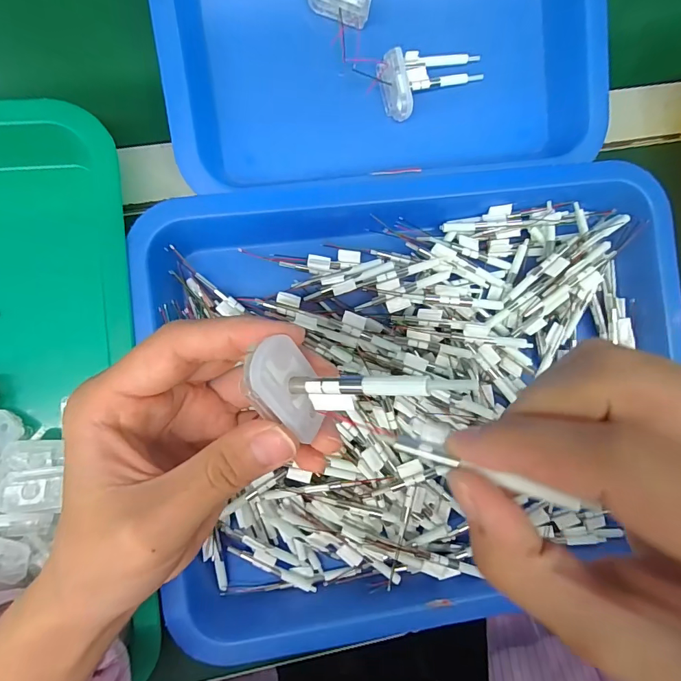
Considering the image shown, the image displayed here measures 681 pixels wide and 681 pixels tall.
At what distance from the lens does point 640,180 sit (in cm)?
25.9

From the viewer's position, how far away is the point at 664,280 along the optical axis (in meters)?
0.260

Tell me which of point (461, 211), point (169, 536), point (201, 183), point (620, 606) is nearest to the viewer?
point (620, 606)

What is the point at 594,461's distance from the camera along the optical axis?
8.7 cm

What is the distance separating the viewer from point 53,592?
5.57 inches

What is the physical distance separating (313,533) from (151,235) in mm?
197

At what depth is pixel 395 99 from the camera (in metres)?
0.258

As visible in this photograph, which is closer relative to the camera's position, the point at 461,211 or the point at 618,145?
the point at 461,211

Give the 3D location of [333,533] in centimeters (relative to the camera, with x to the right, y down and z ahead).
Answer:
(-0.4, 11.6, 25.0)

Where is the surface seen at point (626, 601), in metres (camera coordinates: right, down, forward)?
(0.067, 0.062, 0.097)

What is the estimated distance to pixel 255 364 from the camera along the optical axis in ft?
0.393

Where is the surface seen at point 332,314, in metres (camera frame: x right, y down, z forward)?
(-0.005, -0.017, 0.259)

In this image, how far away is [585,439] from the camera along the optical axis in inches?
3.53

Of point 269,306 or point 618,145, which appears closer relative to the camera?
point 269,306

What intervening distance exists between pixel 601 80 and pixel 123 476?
1.079 feet

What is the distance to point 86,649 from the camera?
0.526 ft

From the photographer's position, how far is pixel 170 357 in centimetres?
13.4

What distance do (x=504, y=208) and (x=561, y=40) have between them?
0.114m

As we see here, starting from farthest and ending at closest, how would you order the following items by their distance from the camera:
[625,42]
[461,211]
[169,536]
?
1. [625,42]
2. [461,211]
3. [169,536]

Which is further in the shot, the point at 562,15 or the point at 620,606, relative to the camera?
the point at 562,15

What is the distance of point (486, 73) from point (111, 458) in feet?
0.997

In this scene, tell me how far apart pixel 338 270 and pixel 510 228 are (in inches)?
4.35

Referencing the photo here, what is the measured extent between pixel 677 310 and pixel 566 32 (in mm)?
189
